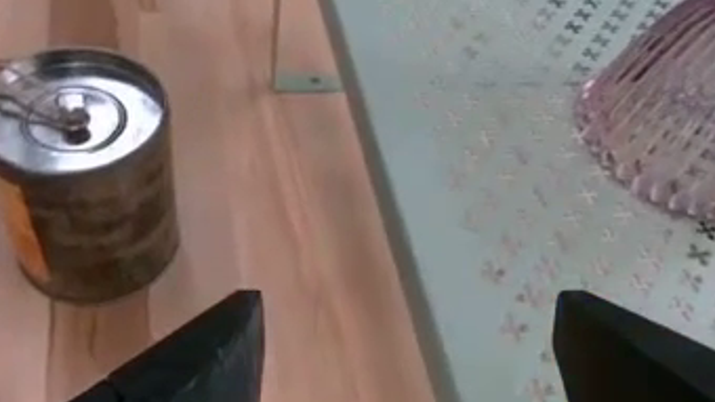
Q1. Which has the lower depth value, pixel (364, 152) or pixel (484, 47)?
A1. pixel (364, 152)

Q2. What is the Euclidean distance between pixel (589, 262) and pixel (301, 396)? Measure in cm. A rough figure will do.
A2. 16 centimeters

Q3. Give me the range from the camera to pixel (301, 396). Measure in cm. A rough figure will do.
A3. 30 centimeters

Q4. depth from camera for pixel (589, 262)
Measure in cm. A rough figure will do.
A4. 18 centimeters

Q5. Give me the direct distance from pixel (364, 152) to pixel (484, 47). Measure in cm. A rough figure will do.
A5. 6 centimeters

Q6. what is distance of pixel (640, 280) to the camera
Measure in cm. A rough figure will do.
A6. 18 centimeters

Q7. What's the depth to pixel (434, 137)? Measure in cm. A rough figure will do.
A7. 20 centimeters

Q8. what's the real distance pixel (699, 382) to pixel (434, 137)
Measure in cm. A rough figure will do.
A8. 13 centimeters

